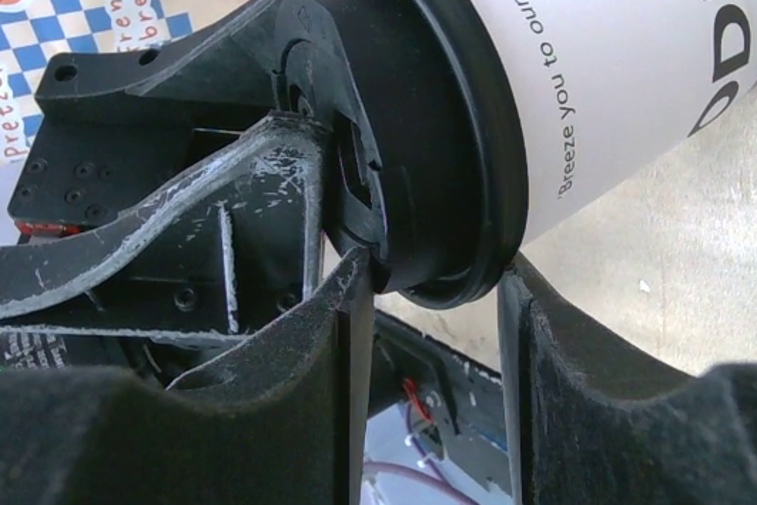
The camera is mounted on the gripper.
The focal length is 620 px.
### does the round black sip lid fall within 94 millimeters of gripper tips
True or false?
True.

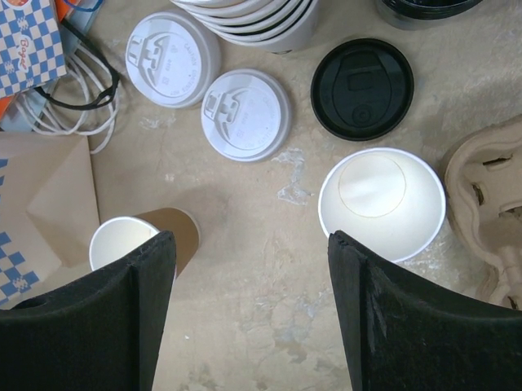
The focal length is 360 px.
### does the paper bag @ (0,207) fall within 630 millimeters of gripper tips
True or false?
True.

